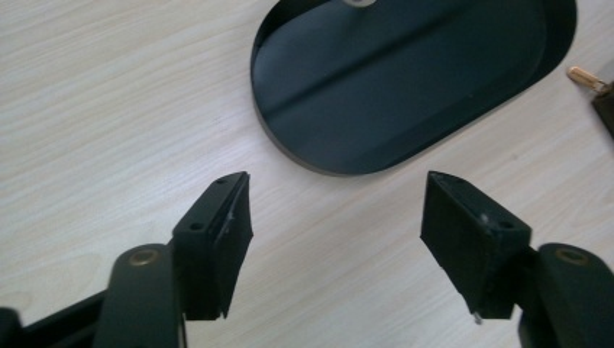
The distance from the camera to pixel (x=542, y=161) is 28.4 cm.
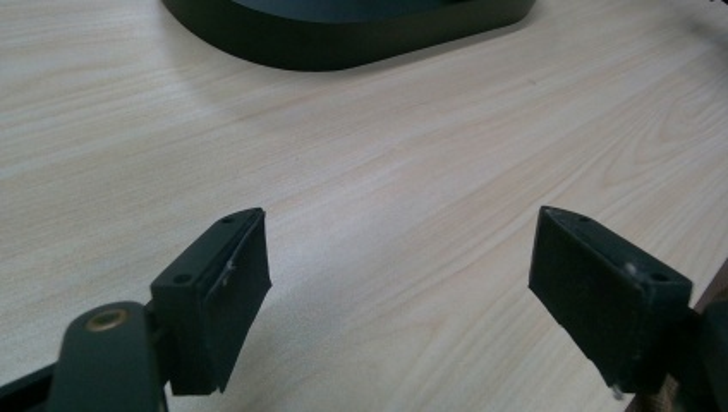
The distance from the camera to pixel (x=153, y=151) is 15.2 cm.
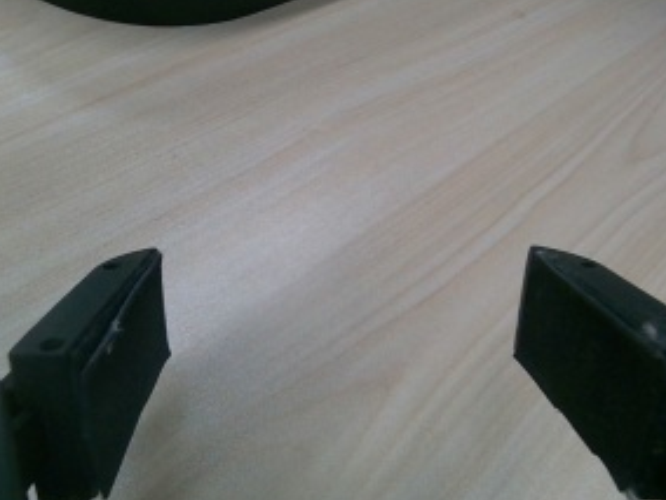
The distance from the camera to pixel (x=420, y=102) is 19.3 cm.
